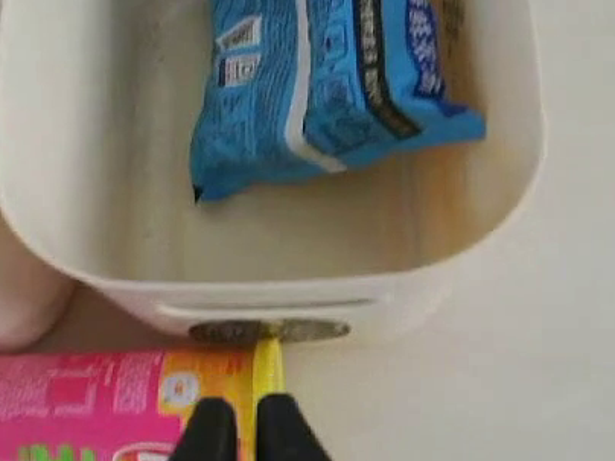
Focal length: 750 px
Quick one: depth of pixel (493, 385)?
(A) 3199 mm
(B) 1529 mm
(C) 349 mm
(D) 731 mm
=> C
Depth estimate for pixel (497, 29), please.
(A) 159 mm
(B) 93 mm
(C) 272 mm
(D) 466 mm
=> C
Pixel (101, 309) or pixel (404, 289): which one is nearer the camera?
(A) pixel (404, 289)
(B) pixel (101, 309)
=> A
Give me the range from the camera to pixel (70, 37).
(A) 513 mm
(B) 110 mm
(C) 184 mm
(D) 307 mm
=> D
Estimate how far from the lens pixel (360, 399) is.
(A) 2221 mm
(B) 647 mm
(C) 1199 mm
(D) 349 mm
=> D
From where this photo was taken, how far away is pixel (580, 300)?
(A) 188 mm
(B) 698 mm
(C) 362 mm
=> C
